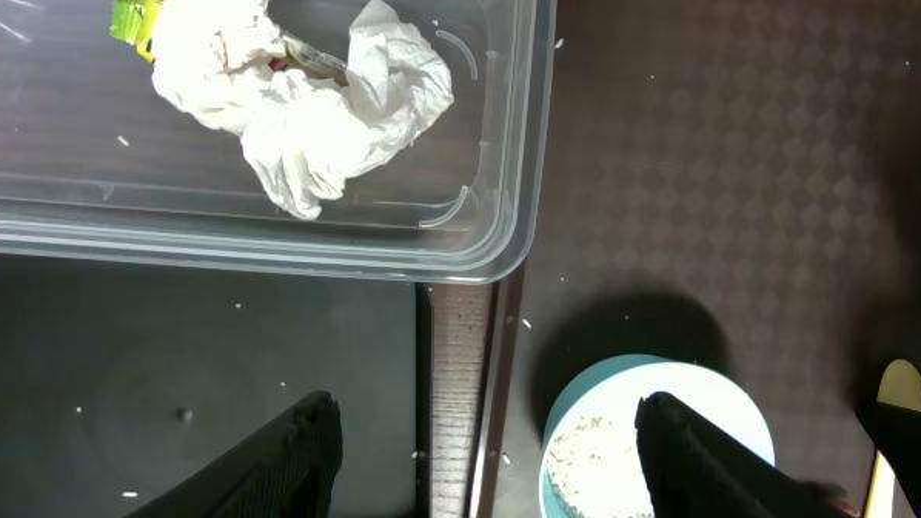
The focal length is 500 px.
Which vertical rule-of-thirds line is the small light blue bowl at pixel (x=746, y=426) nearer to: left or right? right
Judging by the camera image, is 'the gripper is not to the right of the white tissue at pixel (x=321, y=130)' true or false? false
